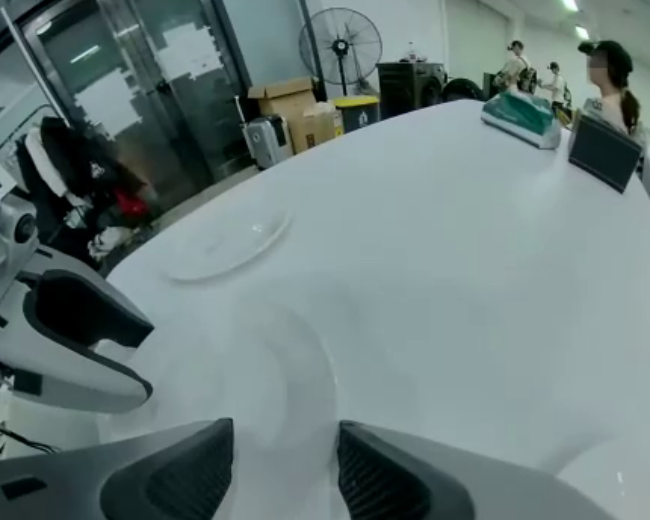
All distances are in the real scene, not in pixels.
Prompt: Distance between the point at column 319, row 112 and the point at column 408, row 274 please
Use a full sentence.
Response: Measured in 3D, the distance from the point at column 319, row 112 to the point at column 408, row 274 is 2.045 m.

Prompt: Checking: how far is the point at column 203, row 215 from my camera right now? Use a full sentence.
Response: Relative to the camera, the point at column 203, row 215 sits at a depth of 0.282 m.

Prompt: distance from camera to the point at column 294, row 259? Use a full sentence.
Response: From the lens, the point at column 294, row 259 is about 0.192 m away.

Prompt: What's the camera's distance to the point at column 408, row 274? Use a full sentence.
Response: The point at column 408, row 274 has a depth from the camera of 0.168 m.

Prompt: Give me the depth of the point at column 207, row 210. Use a full sentence.
Response: The scene depth at the point at column 207, row 210 is 0.289 m.

Prompt: is the point at column 319, row 112 behind the point at column 357, row 259 depth-wise
(Y/N)
Response: Y

Prompt: I'd like to know the distance between the point at column 207, row 210 and the point at column 294, row 259. Use a full sentence.
Response: From the point at column 207, row 210 to the point at column 294, row 259 it is 0.178 m.

